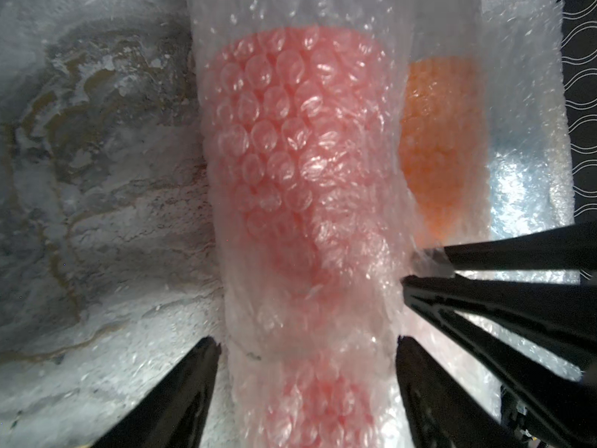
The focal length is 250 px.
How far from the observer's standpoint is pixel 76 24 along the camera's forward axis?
110mm

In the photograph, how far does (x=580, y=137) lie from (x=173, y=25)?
0.76 meters

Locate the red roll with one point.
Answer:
[297,155]

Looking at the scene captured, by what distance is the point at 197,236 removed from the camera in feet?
0.45

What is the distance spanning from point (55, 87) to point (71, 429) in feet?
0.44

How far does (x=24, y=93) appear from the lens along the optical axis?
0.10 meters

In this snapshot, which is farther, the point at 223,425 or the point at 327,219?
the point at 223,425

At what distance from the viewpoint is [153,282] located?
128 mm

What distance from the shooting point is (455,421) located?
0.06 meters

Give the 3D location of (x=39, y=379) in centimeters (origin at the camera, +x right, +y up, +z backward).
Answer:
(-10.4, -5.8, -10.9)

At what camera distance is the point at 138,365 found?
0.414 ft

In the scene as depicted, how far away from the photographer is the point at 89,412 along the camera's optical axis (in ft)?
0.39

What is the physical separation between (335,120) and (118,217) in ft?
0.35

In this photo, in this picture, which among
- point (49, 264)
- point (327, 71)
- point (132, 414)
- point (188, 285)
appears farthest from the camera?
point (188, 285)

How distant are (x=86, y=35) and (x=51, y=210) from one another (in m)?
0.07

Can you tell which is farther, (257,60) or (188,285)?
(188,285)

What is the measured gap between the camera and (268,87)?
92 millimetres

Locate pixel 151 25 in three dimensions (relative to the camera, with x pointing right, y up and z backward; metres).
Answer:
(-0.073, 0.093, -0.124)
